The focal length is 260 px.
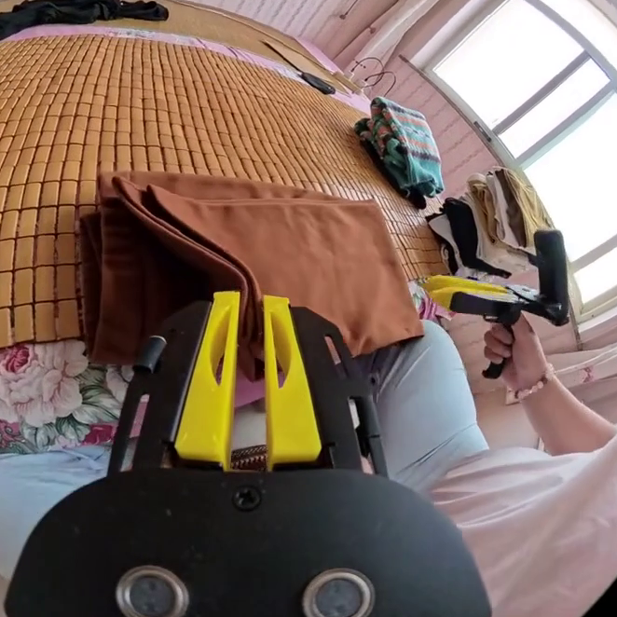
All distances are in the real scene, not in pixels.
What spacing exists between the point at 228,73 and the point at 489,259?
897mm

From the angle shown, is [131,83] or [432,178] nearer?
[131,83]

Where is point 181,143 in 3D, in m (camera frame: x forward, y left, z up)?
(0.324, 0.189, 0.260)

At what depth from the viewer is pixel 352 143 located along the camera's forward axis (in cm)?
71.9

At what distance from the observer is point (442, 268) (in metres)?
0.728

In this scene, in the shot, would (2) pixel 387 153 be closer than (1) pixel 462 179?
Yes

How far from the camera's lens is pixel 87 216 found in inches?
7.71

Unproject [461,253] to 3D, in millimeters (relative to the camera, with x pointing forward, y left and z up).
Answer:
(730, -472, 155)

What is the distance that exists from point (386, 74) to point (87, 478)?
248.2 centimetres

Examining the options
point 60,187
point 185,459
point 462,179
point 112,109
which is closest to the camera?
point 185,459

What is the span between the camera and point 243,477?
2.00 inches

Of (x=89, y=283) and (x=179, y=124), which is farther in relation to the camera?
(x=179, y=124)

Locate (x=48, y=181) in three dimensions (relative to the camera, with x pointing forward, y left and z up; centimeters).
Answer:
(17.8, 29.3, 14.8)

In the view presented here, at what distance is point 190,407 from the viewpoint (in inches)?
2.65

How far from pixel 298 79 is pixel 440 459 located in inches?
45.66

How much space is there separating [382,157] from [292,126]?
0.312m

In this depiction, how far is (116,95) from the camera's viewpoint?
0.273m

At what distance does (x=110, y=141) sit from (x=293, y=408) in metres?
0.411

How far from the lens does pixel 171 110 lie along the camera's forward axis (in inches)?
13.30

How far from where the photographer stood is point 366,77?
1100 mm

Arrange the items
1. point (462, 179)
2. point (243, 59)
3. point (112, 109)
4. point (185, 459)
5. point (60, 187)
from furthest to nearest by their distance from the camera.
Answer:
point (462, 179), point (243, 59), point (112, 109), point (60, 187), point (185, 459)

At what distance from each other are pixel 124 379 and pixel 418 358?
442mm

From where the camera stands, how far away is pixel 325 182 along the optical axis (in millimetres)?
515
